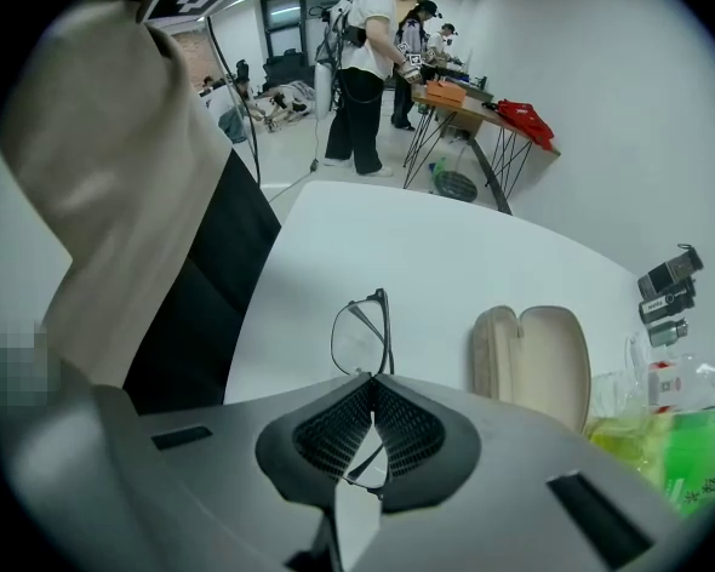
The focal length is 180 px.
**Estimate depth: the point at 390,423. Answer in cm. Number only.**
8.5

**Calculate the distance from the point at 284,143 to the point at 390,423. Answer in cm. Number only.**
252.1

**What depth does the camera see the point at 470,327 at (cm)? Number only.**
18.7

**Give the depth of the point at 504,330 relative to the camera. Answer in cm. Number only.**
16.9

